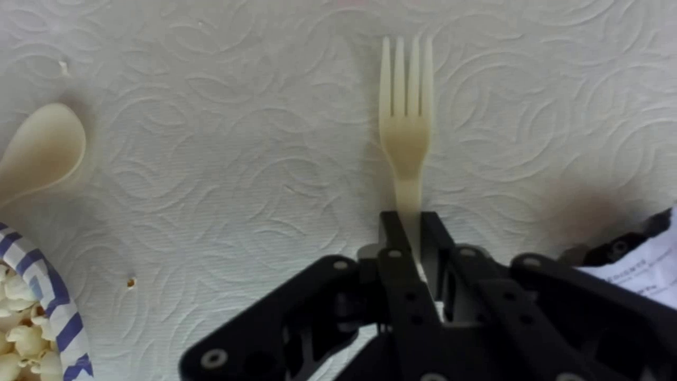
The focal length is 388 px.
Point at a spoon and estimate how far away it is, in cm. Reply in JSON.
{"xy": [48, 146], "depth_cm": 18.6}
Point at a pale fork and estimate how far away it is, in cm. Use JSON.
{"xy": [406, 139], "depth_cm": 16.8}
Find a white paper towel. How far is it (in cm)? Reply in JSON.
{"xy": [238, 174], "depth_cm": 18.3}
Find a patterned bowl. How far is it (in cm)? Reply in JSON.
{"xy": [55, 296], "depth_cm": 15.4}
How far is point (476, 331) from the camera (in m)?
0.096
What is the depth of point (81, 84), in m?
0.196
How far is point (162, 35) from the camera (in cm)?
19.0
